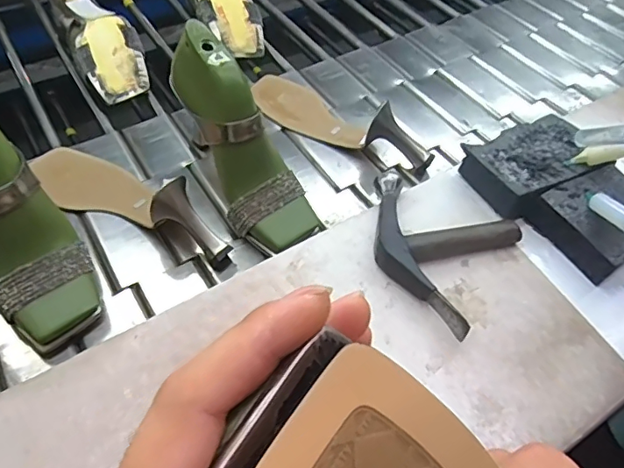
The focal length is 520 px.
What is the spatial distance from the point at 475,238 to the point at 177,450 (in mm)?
380

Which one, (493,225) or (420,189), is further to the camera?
(420,189)

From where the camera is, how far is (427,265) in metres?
0.445

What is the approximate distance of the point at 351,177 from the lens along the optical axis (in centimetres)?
60.0

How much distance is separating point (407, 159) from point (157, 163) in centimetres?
28.9

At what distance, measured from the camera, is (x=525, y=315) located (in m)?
0.430

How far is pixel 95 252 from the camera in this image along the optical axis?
20.41 inches

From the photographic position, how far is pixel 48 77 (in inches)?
39.61

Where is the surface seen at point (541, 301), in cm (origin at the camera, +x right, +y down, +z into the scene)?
(19.3, 5.7, 43.9)

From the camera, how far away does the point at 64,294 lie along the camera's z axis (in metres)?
0.453

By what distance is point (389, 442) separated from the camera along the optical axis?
14.3cm

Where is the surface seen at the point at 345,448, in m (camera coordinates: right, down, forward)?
(0.009, 0.056, 0.137)

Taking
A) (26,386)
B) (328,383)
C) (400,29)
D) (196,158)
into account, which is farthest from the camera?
(400,29)

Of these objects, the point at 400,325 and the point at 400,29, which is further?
the point at 400,29

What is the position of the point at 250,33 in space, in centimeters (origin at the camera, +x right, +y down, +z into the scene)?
(-8.8, -28.4, 73.7)

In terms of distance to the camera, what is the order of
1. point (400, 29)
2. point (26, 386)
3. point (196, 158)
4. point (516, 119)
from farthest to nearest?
point (400, 29) > point (516, 119) > point (196, 158) > point (26, 386)

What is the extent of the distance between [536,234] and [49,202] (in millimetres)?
449

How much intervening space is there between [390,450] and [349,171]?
1.585 ft

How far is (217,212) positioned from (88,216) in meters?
0.134

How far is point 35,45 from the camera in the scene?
100.1 centimetres

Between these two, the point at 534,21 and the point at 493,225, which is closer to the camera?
the point at 493,225

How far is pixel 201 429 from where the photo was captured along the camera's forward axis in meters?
0.129

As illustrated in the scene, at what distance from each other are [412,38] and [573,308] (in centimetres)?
51.9
